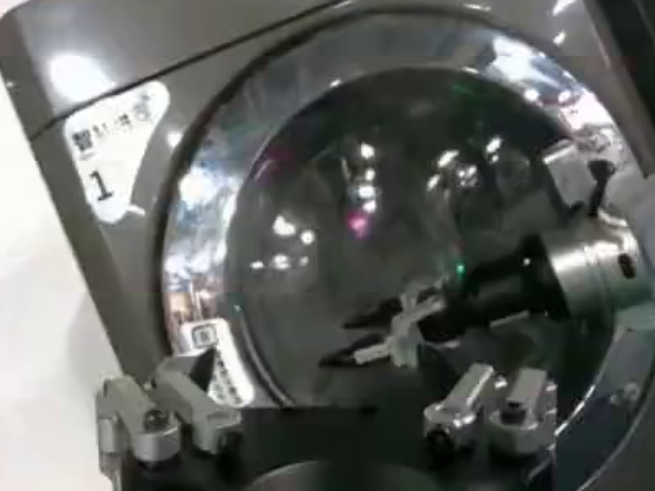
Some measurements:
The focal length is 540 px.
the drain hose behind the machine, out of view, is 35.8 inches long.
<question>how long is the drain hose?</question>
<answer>the drain hose is 35.8 inches long.</answer>
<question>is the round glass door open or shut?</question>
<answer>the round glass door looks shut.</answer>
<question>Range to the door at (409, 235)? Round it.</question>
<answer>67 cm</answer>
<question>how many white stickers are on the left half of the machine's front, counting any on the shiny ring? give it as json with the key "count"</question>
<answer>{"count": 2}</answer>
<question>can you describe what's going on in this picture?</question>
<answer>a grey front-loading laundry machine with a round dark glass door and a shiny chrome rim fills most of the view. black and silver gripper parts show along the bottom edge, and more robot-like parts show on the right in front of the glass. the glass is covered in bright reflections.</answer>
